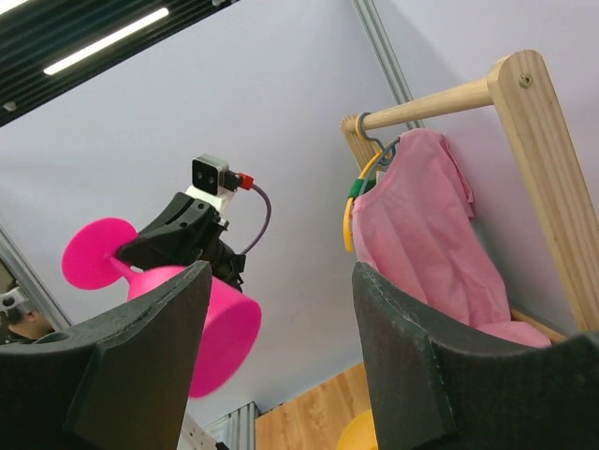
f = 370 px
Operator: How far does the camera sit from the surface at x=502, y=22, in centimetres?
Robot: About 54.7cm.
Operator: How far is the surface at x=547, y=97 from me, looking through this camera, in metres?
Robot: Depth: 0.319m.
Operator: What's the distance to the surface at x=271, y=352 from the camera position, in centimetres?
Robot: The depth is 101.1cm.
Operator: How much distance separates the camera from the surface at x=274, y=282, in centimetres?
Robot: 97.1cm from the camera.
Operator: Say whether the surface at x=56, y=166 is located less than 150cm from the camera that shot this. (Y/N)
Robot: Y.
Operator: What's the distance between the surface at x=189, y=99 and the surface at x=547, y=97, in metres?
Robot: Roughly 0.735m in a straight line.
